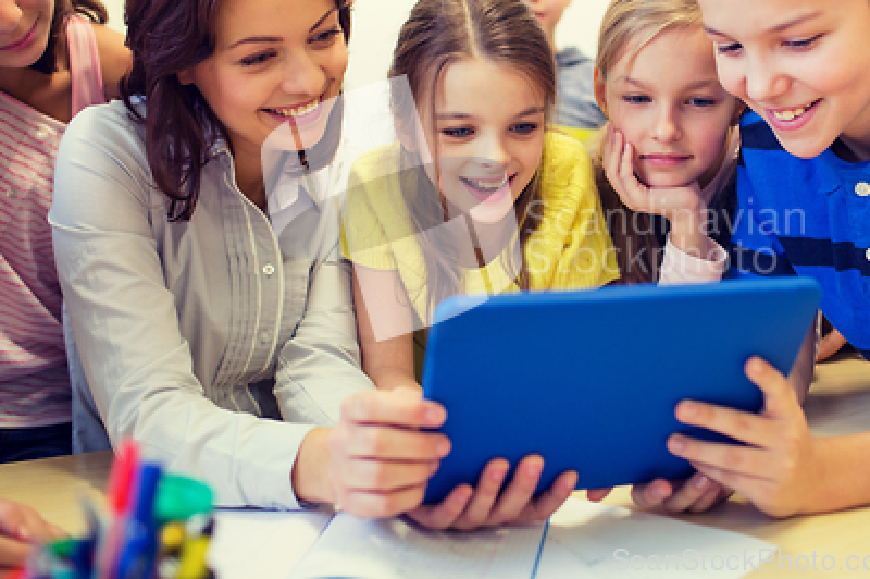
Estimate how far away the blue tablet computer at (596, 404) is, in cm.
51.1
